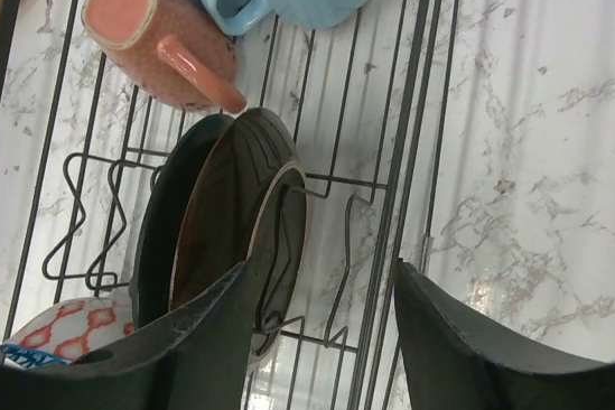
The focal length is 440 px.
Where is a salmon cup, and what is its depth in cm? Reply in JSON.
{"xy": [157, 26], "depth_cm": 23.7}
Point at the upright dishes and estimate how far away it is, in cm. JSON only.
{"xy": [236, 223], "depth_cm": 18.9}
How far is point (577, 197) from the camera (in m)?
0.283
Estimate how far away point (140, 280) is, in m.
0.181
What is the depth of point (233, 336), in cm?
11.4
